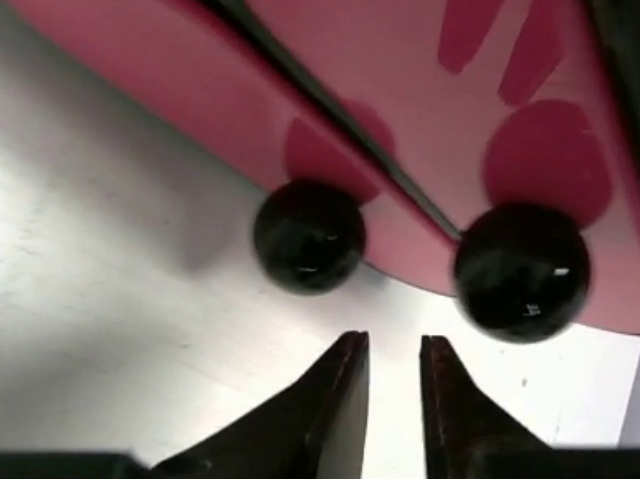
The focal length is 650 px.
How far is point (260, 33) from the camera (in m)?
0.104
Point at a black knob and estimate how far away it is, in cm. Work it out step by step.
Location: (521, 273)
Edge pixels: (521, 203), (521, 342)
Span in pixels = 342 − 203 = 139 px
Real span ≈ 3.0 cm
Depth = focal length × real span / span in pixels = 650 × 3.0 / 139 = 14.0 cm
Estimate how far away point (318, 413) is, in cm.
9.5
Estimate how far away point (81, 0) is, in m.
0.112
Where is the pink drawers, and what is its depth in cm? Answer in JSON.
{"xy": [397, 55], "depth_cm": 9.8}
